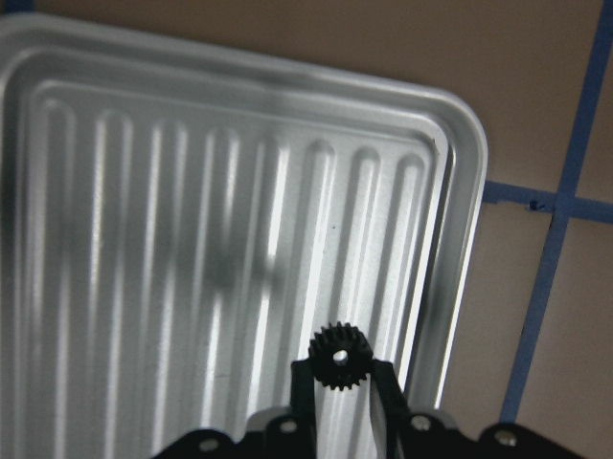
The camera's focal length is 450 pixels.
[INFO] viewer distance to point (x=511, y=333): 0.223 m
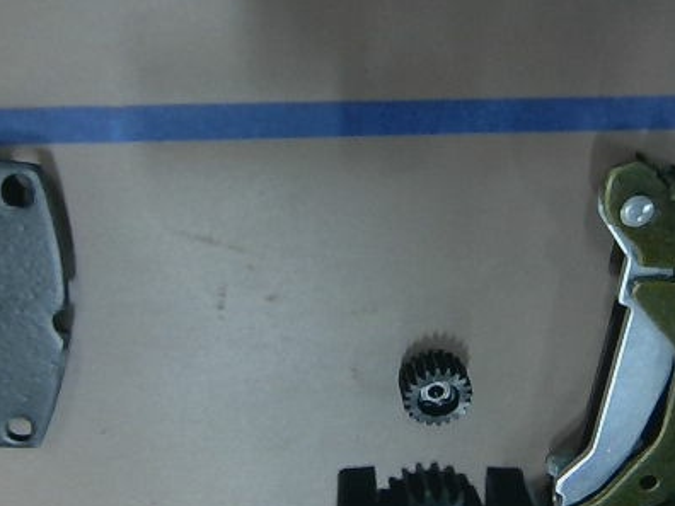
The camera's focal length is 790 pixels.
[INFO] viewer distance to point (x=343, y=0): 0.197 m
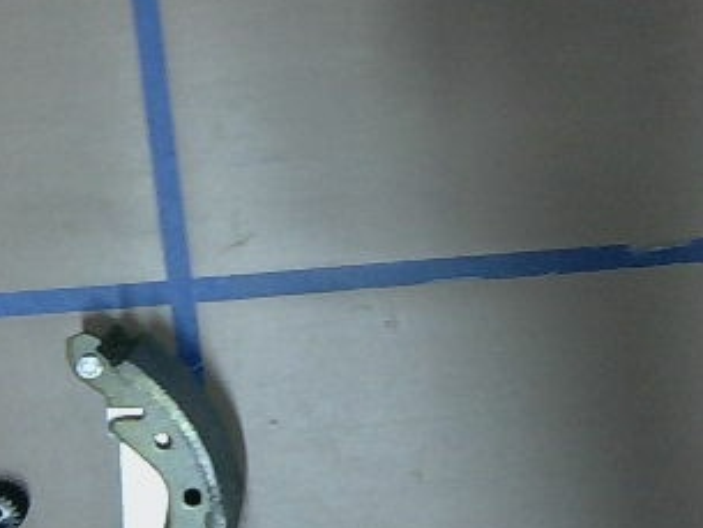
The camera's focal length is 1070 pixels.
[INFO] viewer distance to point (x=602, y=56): 0.395 m
